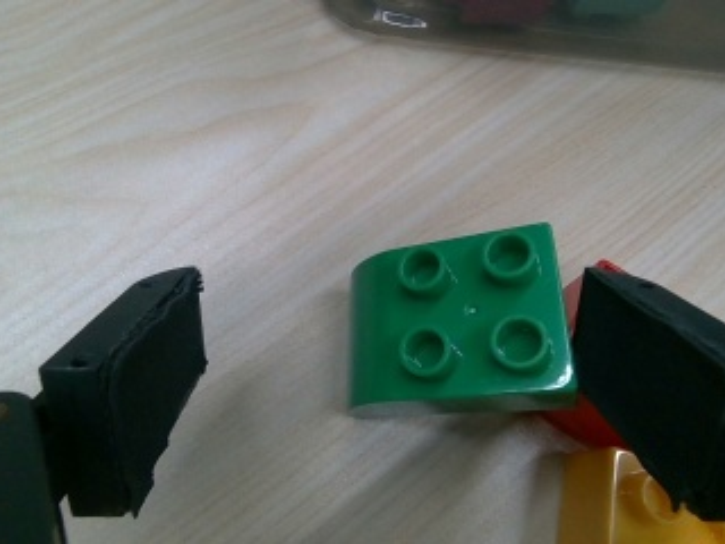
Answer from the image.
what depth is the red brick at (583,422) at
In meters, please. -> about 0.110 meters
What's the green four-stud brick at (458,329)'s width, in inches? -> about 1.7 inches
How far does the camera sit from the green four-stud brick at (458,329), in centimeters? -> about 10.1 centimeters
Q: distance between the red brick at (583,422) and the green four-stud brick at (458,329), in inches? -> about 1.5 inches
